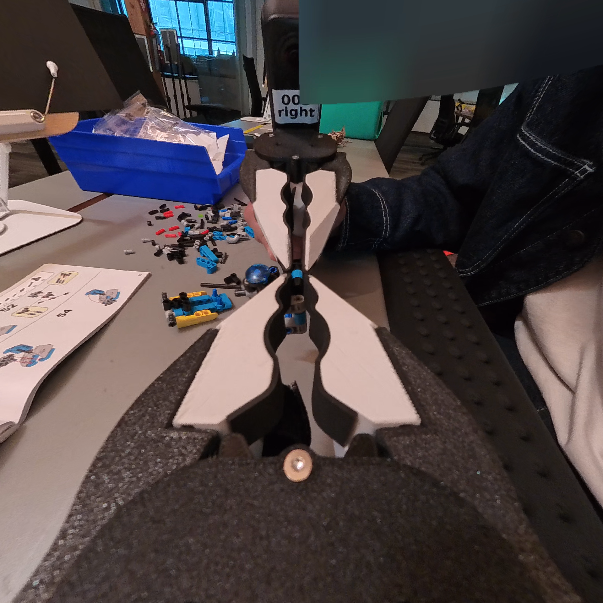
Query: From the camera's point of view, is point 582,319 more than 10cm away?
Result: Yep
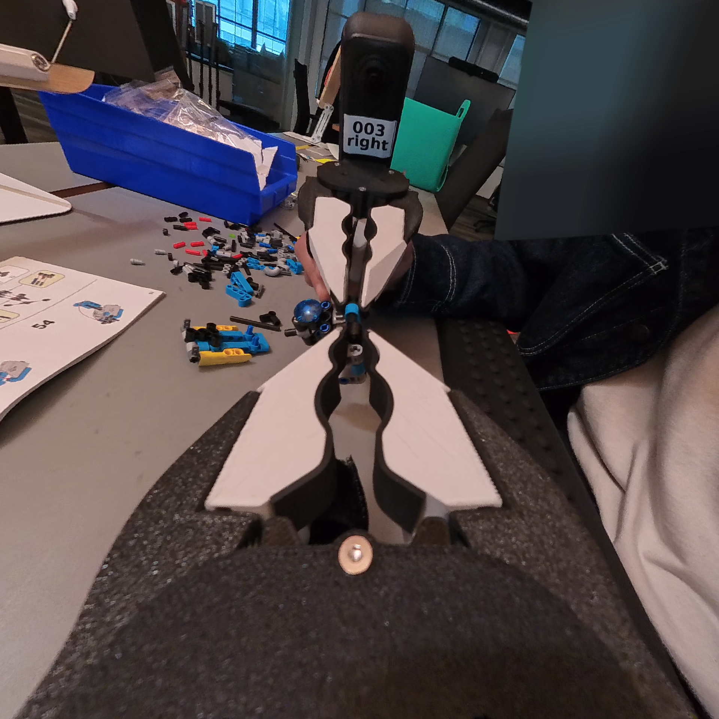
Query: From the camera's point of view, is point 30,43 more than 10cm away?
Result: Yep
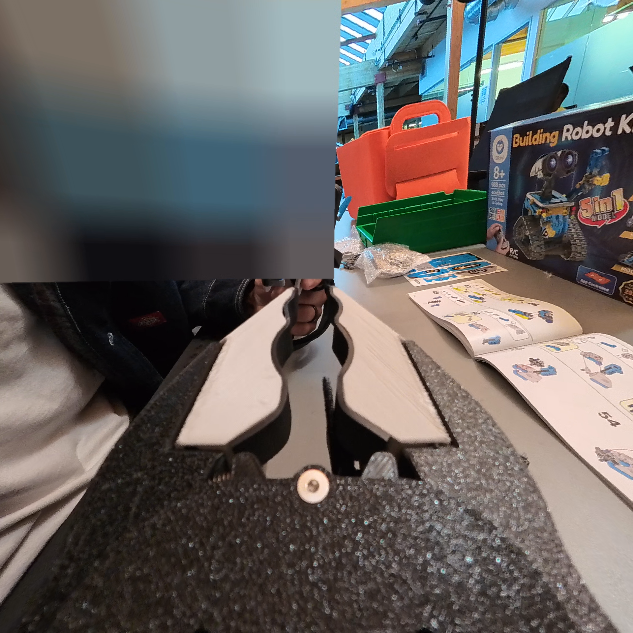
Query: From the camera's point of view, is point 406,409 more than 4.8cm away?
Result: Yep
